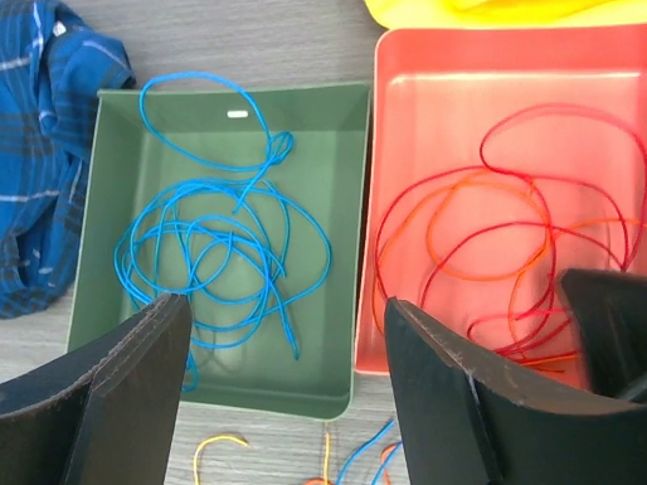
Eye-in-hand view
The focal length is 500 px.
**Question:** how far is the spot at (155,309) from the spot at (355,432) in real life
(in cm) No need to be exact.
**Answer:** 23

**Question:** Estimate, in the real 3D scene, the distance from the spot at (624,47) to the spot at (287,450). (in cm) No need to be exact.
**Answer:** 32

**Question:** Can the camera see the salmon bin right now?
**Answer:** Yes.

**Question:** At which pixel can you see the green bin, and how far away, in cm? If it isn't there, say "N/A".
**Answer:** (96,262), 33 cm

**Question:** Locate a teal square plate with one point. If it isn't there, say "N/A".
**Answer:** N/A

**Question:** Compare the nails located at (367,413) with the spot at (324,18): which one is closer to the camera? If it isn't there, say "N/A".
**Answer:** N/A

